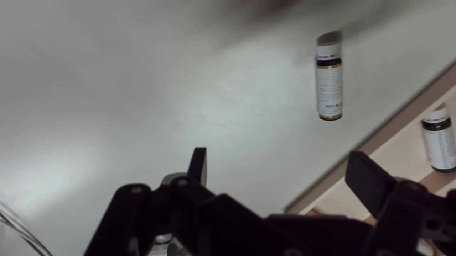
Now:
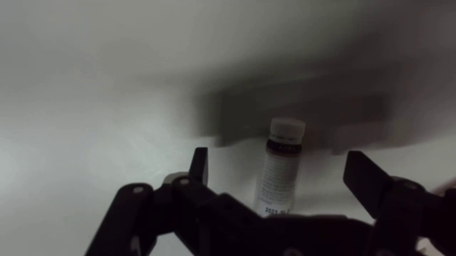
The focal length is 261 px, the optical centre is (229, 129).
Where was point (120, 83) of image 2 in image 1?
[212, 51]
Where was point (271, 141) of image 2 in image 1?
[320, 60]
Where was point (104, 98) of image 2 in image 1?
[204, 64]
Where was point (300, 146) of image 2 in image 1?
[340, 58]
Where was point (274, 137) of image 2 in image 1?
[321, 58]
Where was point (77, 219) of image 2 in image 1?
[206, 144]
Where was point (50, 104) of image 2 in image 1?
[173, 77]
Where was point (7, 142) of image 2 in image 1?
[155, 108]
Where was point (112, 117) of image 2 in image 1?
[212, 74]
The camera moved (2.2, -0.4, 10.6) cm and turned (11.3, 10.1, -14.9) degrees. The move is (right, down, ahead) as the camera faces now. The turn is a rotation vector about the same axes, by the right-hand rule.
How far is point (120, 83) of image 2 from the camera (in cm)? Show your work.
Same point in image 1: (212, 51)
Lens distortion: small
With the camera's turn undone = (212, 51) rotated by (-11.3, -10.1, 14.9) degrees = (181, 96)
Shift in x = 181 - 120 = 61 px
Pixels from centre = 181 - 229 = -48 px
Depth = (focal length · move right - pixels from centre · move ahead) / shift = (261 · 2.2 - (-48) · 10.6) / 61 = (574.2 - (-508.8)) / 61 = 1083 / 61 = 17.8 cm
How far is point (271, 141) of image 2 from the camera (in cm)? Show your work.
Same point in image 1: (320, 60)
Lens distortion: small
With the camera's turn undone = (320, 60) rotated by (-11.3, -10.1, 14.9) degrees = (277, 132)
Shift in y = 132 - 141 = -9 px, too small to triangulate
Estimated depth ≈ 17.7 cm
